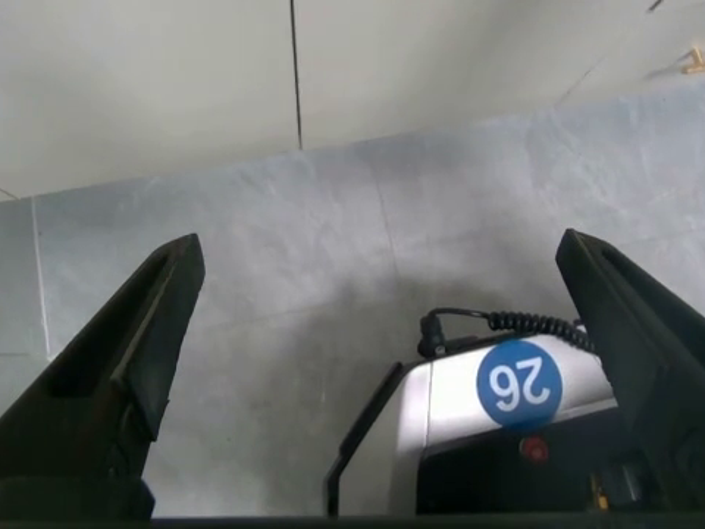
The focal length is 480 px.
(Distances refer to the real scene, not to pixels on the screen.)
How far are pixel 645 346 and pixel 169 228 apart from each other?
72.3 centimetres

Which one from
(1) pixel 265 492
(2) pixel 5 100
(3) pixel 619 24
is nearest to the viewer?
(2) pixel 5 100

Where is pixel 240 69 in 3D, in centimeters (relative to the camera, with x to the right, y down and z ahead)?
(-10.0, -17.3, 42.7)

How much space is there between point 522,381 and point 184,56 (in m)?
0.468

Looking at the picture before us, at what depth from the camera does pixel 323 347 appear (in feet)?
2.449

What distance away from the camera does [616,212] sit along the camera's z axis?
0.869 meters

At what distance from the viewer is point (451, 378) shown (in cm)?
52.6

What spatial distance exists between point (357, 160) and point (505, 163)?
0.261 meters

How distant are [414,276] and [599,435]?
1.138 ft

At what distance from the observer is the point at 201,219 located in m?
0.737

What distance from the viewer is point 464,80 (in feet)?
1.835

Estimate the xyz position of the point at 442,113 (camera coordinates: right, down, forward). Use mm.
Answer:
(120, -200, 641)

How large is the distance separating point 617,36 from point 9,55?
59.4 centimetres

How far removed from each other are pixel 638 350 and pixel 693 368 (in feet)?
0.040

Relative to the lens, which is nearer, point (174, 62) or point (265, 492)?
point (174, 62)

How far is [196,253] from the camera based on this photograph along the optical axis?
5.49 inches

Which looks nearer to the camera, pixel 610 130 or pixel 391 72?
pixel 391 72

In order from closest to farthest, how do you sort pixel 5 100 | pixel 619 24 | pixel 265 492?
pixel 5 100 < pixel 619 24 < pixel 265 492

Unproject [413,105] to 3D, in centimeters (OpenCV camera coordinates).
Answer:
(7.5, -19.5, 59.1)

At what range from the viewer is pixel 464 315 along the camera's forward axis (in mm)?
777

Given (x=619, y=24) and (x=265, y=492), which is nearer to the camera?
(x=619, y=24)

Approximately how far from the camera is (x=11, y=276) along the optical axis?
647mm

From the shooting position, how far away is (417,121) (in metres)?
0.640
